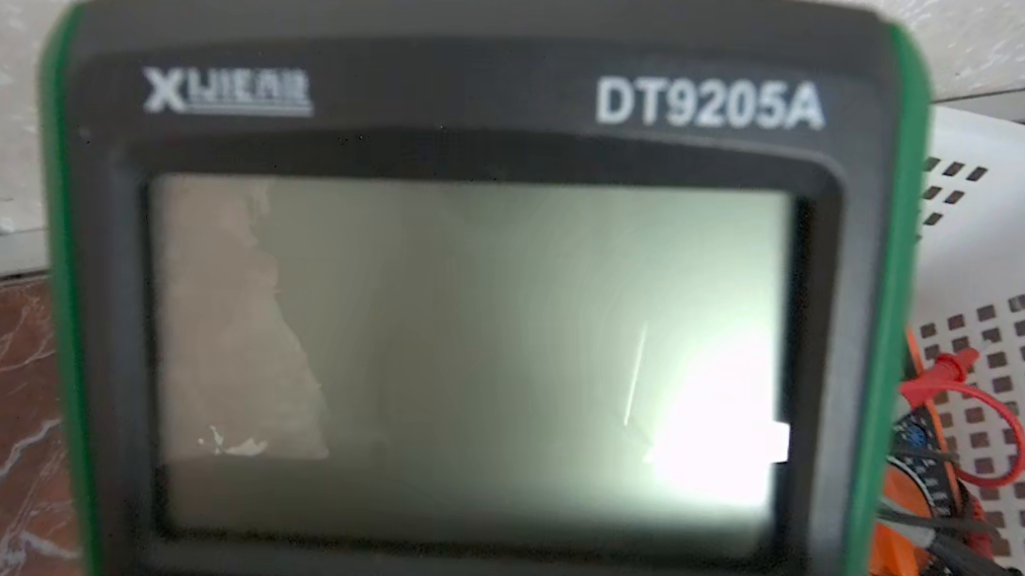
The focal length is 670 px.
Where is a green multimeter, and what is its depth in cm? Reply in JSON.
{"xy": [480, 243], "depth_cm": 6.5}
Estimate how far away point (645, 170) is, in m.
0.062
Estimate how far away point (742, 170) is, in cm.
6.2
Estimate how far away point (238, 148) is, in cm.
6.4
